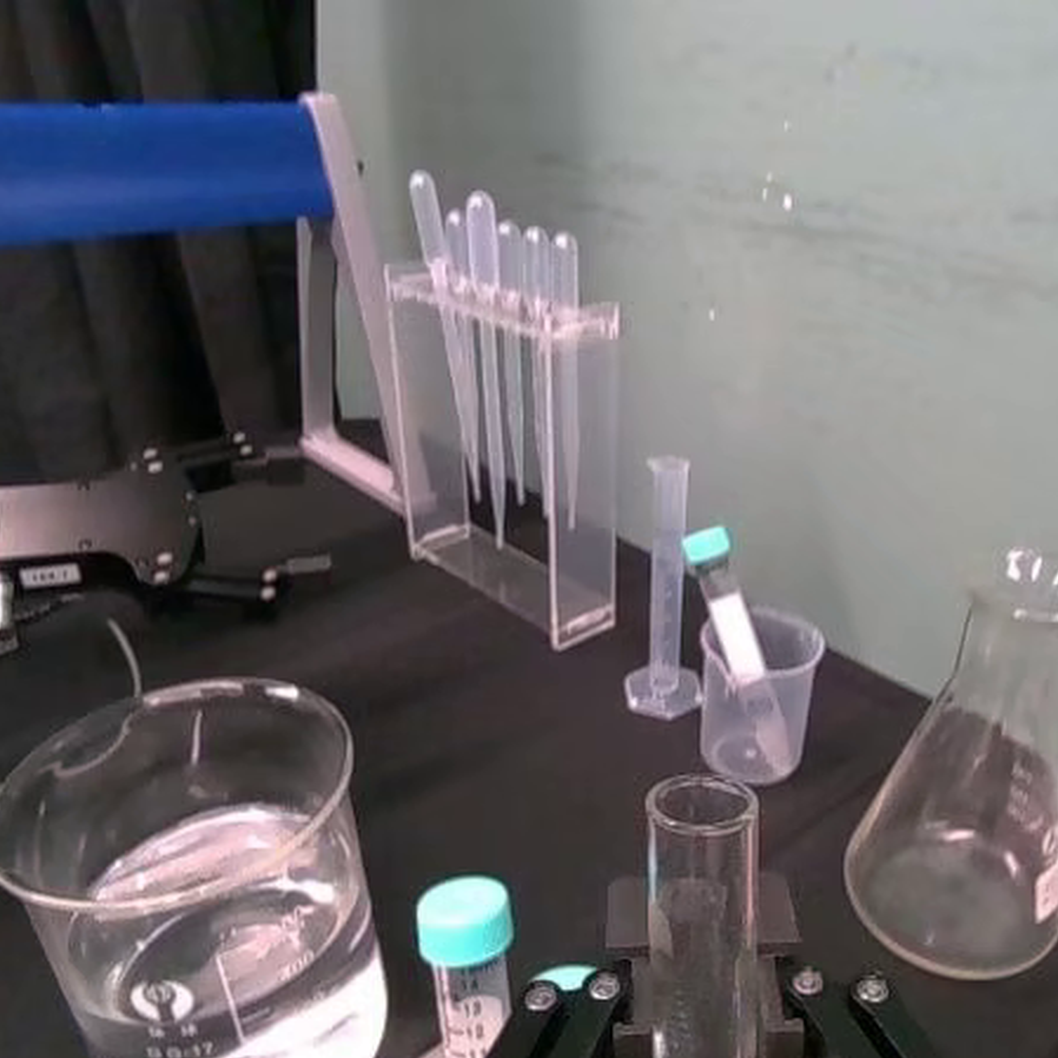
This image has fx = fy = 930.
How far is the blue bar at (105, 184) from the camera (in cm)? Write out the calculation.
True span: about 7.1 cm
Endpoints: (105, 108), (106, 235)
Span in the image = sqrt((106 - 105)^2 + (235 - 108)^2) = 127 px
Distance from the camera = focal length * true span / span in the image = 930 * 7.1 / 127 = 52.0 cm
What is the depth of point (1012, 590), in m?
0.301
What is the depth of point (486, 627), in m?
0.568
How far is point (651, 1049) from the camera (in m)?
0.145
